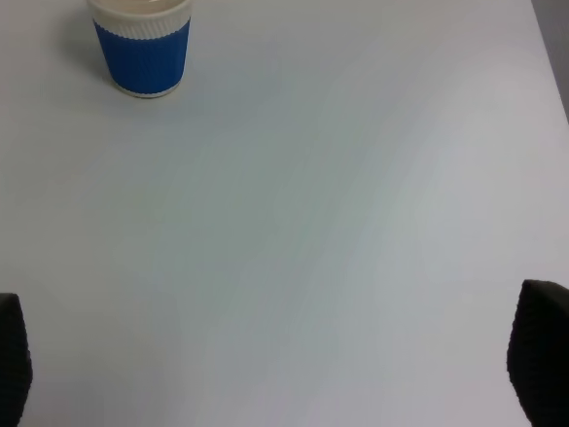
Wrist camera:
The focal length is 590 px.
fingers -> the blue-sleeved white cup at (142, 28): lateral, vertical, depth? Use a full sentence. Reaching the blue-sleeved white cup at (142, 28) means the fingers travel 5.9 centimeters to the left, 3.2 centimeters up and 23.3 centimeters forward.
